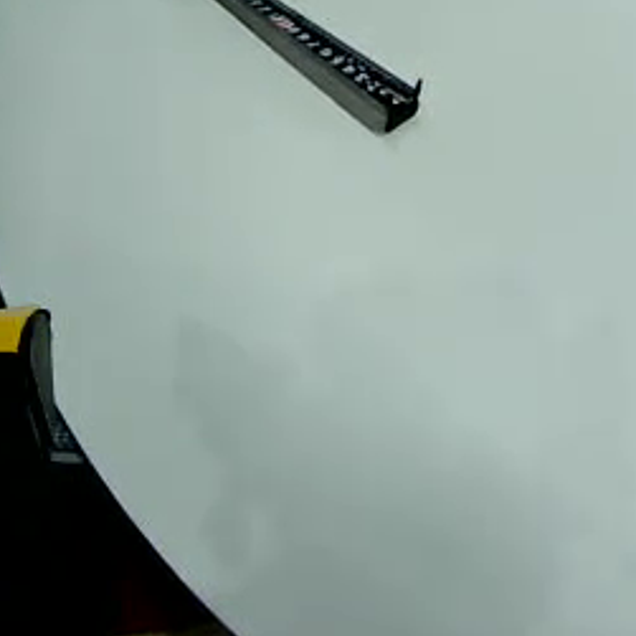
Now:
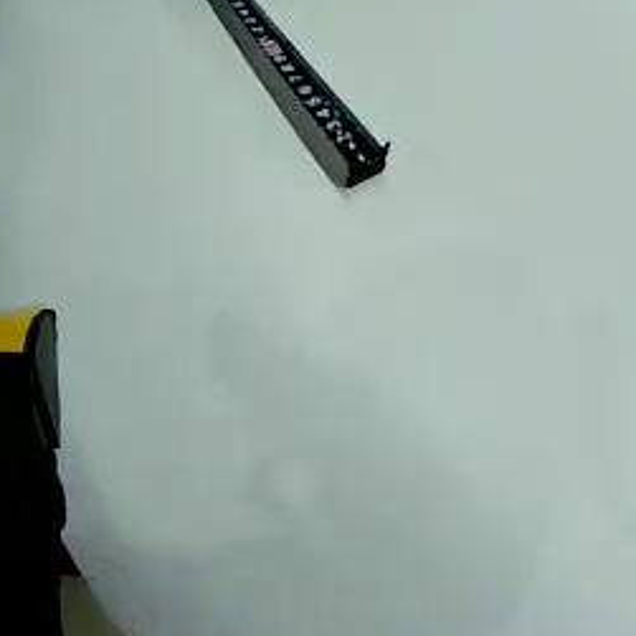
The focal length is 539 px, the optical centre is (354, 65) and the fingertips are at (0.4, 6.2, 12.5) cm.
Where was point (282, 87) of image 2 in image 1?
[300, 54]
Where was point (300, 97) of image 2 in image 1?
[322, 59]
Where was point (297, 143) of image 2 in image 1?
[324, 100]
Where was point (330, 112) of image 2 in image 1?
[355, 68]
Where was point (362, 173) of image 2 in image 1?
[399, 116]
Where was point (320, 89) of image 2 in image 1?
[340, 50]
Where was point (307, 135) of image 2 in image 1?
[335, 91]
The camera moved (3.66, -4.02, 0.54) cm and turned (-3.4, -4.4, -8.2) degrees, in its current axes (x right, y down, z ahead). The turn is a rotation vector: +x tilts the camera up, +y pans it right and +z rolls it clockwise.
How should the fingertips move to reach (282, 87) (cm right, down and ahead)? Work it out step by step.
Same point in image 1: (300, 54)
Lens distortion: small
With the camera's turn undone = (300, 54) rotated by (3.4, 4.4, 8.2) degrees = (346, 18)
Parallax in y = 18 − 87 = -69 px
Pixels from centre = 18 − 65 = -47 px
Depth = (focal length × move down − pixels from centre × move ahead) ÷ parallax = (539 × (-4.02) − (-47) × 0.54) ÷ (-69) = (-2166.78 − (-25.38)) ÷ (-69) = -2141.4 ÷ (-69) = 31.0 cm
Right of the camera = (x − centre x) × depth ÷ focal length = (282 − 354) × 31.0 ÷ 539 = -4.1 cm
Down from the camera = (y − centre y) × depth ÷ focal length = (87 − 65) × 31.0 ÷ 539 = 1.3 cm
From the fingertips = (right, down, depth) − fingertips = (-4.1, 1.3, 31.0) − (0.4, 6.2, 12.5) = (-4.5, -4.9, 18.5) cm
Between the fingers? no
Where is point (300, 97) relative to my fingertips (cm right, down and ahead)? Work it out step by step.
Same point in image 1: (322, 59)
Lens distortion: small
With the camera's turn undone = (322, 59) rotated by (3.4, 4.4, 8.2) degrees = (367, 26)
Parallax in y = 26 − 97 = -71 px
Pixels from centre = 26 − 65 = -39 px
Depth = (focal length × move down − pixels from centre × move ahead) ÷ parallax = (539 × (-4.02) − (-39) × 0.54) ÷ (-71) = (-2166.78 − (-21.06)) ÷ (-71) = -2145.72 ÷ (-71) = 30.2 cm
Right of the camera = (x − centre x) × depth ÷ focal length = (300 − 354) × 30.2 ÷ 539 = -3.0 cm
Down from the camera = (y − centre y) × depth ÷ focal length = (97 − 65) × 30.2 ÷ 539 = 1.8 cm
From the fingertips = (right, down, depth) − fingertips = (-3.0, 1.8, 30.2) − (0.4, 6.2, 12.5) = (-3.4, -4.4, 17.7) cm
Between the fingers? no
